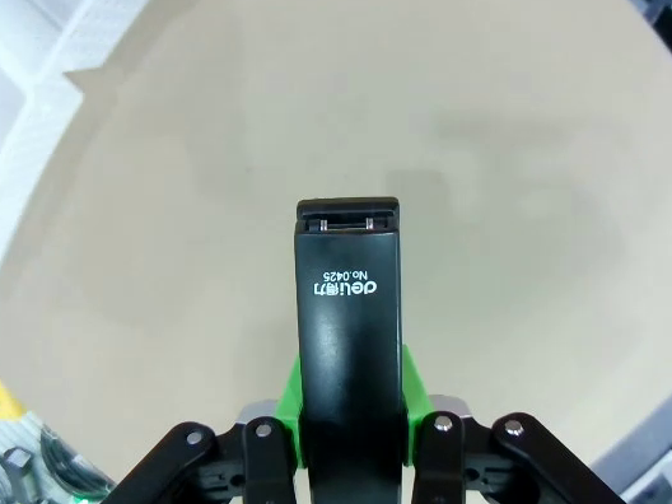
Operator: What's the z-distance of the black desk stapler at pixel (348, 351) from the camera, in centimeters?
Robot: about 11.2 centimeters
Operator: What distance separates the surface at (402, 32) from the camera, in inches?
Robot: about 9.9 inches
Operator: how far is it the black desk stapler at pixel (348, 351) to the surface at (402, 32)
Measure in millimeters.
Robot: about 211 millimeters
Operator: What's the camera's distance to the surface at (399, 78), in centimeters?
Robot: about 26.0 centimeters
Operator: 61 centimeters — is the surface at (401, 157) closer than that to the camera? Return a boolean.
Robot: true
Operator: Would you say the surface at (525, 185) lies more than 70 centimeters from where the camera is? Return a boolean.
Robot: false
